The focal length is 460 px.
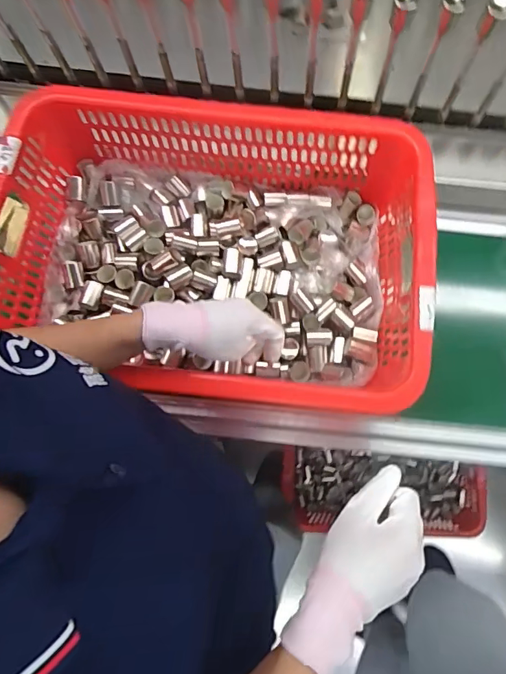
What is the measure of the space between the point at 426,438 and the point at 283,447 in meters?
0.69

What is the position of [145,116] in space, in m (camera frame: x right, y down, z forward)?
(-0.136, -0.283, 0.591)

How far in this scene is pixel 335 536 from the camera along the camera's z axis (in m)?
0.38

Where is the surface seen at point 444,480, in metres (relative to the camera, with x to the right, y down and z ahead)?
(0.512, 0.380, 1.224)

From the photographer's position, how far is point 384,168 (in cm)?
60.6

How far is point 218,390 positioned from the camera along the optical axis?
494 millimetres

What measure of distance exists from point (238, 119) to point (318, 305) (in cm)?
26.8

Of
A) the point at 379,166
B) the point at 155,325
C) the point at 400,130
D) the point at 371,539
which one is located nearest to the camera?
the point at 371,539

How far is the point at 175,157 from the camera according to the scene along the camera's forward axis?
66.5 cm

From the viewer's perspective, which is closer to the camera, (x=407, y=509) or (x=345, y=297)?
(x=407, y=509)

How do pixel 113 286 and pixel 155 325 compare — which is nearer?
pixel 155 325

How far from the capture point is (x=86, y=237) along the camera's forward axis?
670 millimetres

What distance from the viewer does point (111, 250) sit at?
26.30 inches

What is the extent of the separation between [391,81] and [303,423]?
0.68 m

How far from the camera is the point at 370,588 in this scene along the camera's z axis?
1.161 ft

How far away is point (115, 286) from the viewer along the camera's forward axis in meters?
0.64

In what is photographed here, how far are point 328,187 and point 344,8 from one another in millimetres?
319

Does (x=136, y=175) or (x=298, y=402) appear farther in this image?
(x=136, y=175)

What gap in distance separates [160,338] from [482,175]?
0.54m

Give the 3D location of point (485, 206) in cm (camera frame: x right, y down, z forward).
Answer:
(37.6, -21.2, 70.8)

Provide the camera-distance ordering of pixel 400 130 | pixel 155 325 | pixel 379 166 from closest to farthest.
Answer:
pixel 155 325
pixel 400 130
pixel 379 166

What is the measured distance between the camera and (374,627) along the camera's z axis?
118.5cm

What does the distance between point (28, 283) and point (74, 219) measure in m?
0.12
